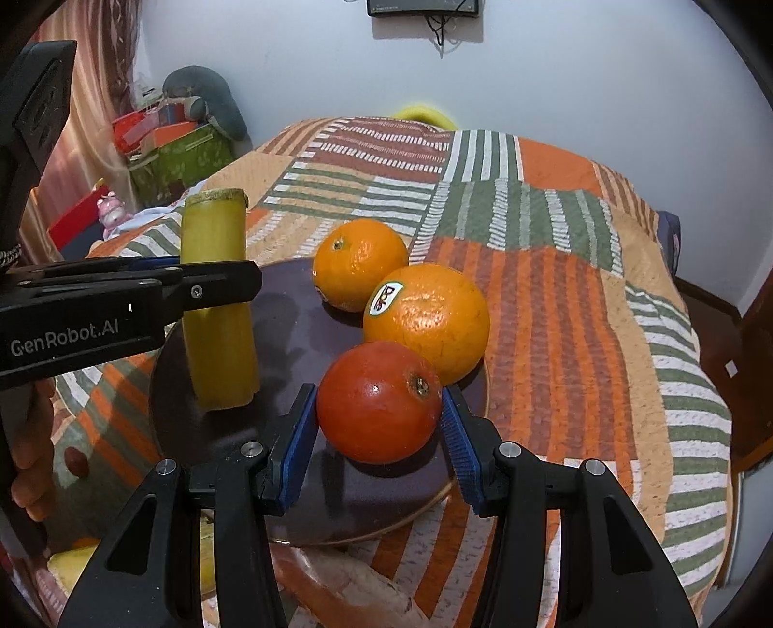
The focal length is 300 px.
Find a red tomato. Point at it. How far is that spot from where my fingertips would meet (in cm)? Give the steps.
Where the fingertips would meet: pixel (380, 402), depth ≈ 12.9 cm
Red tomato: pixel (379, 402), depth ≈ 9.4 cm
Forward = object depth − fingertip depth = 9.4 − 12.9 = -3.5 cm
Right of the fingertips ≈ 0.0 cm
Down from the fingertips ≈ -1.0 cm
Total distance = √(forward² + right² + down²) = √((-3.5)² + 0.0² + (-1.0)²) = 3.6 cm
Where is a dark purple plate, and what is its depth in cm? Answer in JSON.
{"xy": [347, 502], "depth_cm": 11.3}
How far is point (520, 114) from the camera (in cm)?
82.4
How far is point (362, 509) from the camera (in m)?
0.11
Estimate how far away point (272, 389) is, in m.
0.16
